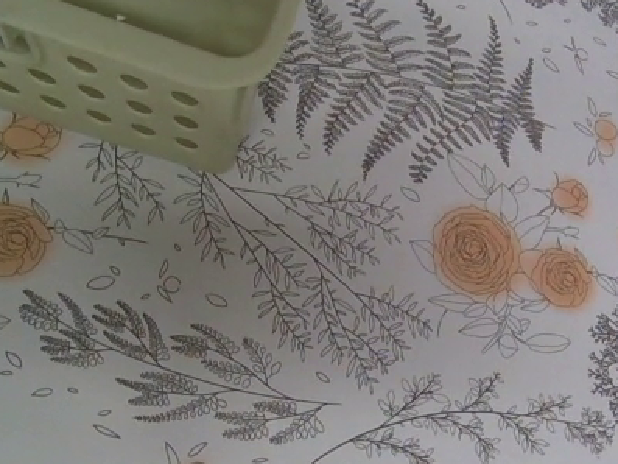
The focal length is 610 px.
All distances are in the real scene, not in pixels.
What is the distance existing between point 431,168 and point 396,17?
75 mm

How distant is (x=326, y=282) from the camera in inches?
9.15

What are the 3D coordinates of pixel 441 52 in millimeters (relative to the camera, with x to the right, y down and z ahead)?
(61, -82, 280)

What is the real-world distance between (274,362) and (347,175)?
0.082 meters

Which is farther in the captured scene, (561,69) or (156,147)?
(561,69)

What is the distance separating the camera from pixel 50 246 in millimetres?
220

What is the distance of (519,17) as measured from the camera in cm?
29.6

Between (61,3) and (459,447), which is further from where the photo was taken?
(459,447)

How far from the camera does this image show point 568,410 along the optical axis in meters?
0.231

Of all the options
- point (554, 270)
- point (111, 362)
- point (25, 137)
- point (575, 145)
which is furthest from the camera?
point (575, 145)

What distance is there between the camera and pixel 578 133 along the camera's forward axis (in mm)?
280

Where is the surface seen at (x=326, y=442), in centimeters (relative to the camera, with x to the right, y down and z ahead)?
(0.6, 7.5, 21.2)

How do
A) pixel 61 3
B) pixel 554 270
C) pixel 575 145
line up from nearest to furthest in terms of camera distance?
pixel 61 3
pixel 554 270
pixel 575 145

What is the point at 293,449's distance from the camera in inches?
8.23

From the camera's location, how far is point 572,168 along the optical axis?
0.272 metres

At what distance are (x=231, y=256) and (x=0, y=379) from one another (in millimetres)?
85

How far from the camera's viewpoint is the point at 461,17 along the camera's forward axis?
0.949 feet

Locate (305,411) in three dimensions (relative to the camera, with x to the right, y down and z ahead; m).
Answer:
(-0.001, 0.065, 0.214)

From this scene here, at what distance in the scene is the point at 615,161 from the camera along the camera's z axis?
0.914 ft

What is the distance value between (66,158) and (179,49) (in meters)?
0.093

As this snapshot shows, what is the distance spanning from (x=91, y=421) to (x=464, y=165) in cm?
17.7

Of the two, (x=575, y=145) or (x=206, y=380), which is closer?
(x=206, y=380)

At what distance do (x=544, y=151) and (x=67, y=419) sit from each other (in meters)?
0.222
